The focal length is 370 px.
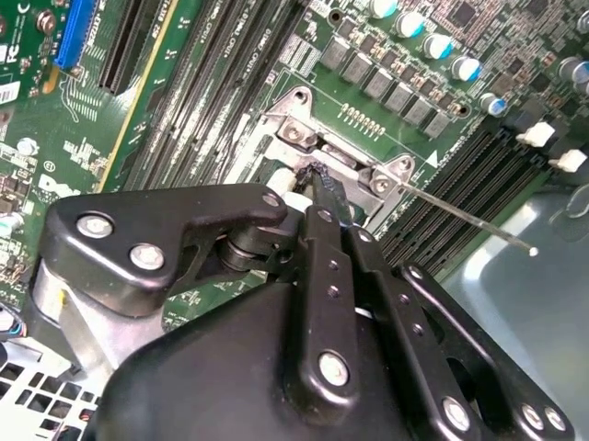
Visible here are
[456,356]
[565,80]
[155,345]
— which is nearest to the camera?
[155,345]

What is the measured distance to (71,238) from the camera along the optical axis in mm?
66

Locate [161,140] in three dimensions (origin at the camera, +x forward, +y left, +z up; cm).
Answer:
(15.8, 5.7, 3.4)

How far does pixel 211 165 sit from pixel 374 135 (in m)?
0.074

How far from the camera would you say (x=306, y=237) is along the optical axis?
10.8cm

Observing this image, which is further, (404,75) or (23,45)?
(404,75)

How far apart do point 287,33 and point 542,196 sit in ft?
0.465

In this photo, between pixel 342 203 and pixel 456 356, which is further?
pixel 342 203

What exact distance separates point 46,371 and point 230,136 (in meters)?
0.225

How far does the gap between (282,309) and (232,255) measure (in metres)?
0.037

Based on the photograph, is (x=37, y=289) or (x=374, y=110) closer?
(x=37, y=289)

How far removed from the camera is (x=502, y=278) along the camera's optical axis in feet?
0.572

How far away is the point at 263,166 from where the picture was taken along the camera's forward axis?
0.166 metres

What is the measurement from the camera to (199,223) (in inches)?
3.54

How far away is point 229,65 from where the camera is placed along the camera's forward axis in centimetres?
14.5

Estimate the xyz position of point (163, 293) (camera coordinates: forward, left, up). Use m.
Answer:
(0.070, 0.025, -0.015)

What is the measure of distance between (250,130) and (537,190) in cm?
13.8

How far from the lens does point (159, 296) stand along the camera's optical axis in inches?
2.77

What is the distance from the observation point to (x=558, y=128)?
0.493 ft

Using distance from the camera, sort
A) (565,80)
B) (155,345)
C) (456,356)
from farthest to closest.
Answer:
1. (565,80)
2. (456,356)
3. (155,345)

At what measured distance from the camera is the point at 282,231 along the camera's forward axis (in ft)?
0.375

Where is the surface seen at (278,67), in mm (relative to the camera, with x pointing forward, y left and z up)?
(146, 6, 60)

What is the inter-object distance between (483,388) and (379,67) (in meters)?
0.118
